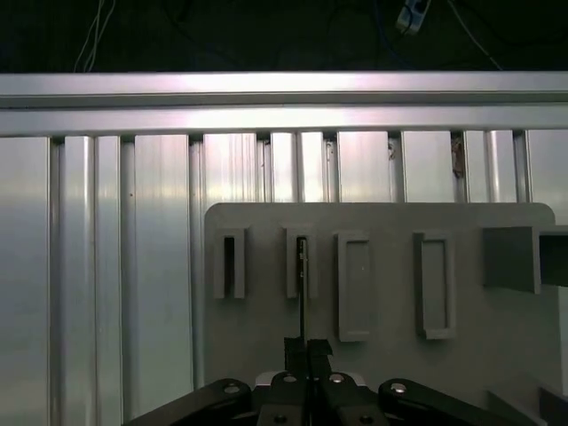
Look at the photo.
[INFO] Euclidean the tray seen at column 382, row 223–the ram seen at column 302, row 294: 6 cm
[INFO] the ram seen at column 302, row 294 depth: 18 cm
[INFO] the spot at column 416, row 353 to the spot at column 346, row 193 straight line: 10 cm
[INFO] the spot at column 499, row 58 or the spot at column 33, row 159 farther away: The spot at column 499, row 58
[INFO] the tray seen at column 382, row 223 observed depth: 20 cm
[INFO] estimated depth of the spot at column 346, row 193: 21 cm
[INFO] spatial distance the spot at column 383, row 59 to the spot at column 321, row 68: 20 cm
